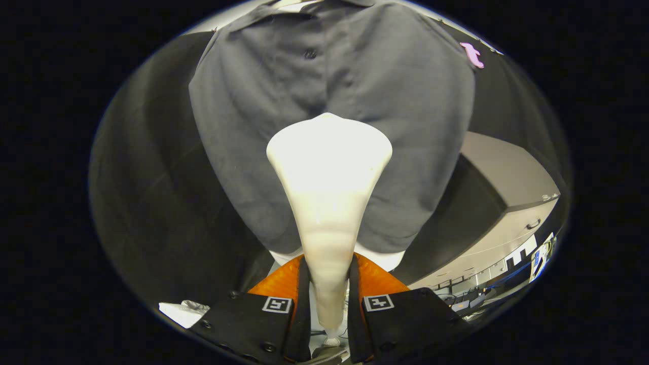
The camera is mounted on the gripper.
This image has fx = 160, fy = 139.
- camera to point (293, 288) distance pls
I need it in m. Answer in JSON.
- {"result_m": 0.082}
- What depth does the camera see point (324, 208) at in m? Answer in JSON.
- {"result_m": 0.121}
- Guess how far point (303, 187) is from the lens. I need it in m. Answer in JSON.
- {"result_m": 0.124}
